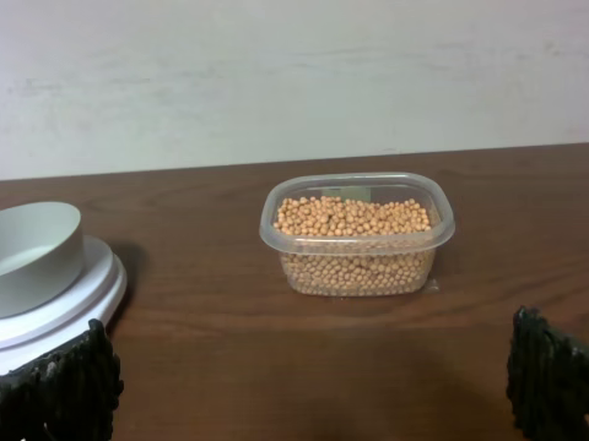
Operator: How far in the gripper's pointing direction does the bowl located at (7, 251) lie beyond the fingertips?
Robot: approximately 24.8 centimeters
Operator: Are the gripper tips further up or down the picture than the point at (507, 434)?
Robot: up
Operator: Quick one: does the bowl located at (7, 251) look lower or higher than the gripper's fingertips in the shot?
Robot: higher
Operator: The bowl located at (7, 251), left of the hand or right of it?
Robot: left
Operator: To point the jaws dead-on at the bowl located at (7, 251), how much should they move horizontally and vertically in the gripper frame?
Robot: left 27.7 centimeters / down 11.0 centimeters
